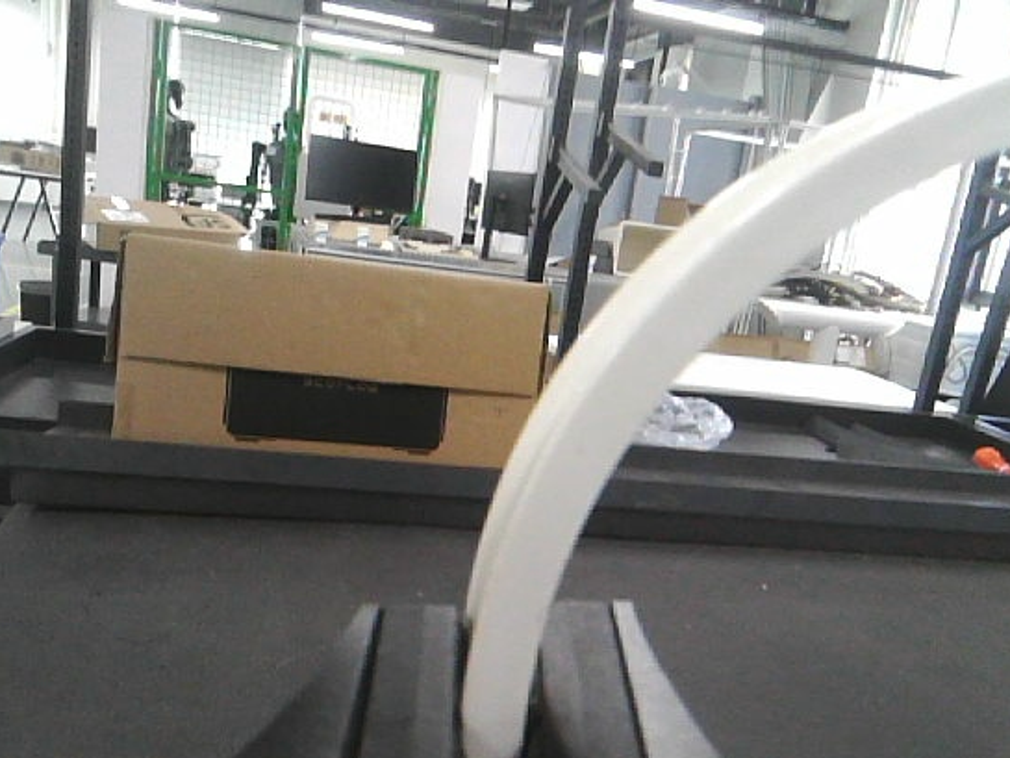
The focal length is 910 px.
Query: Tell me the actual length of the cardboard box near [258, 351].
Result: ~44.7 cm
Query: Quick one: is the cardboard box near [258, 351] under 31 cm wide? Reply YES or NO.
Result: YES
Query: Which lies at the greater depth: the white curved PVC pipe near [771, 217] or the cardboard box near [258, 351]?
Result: The cardboard box
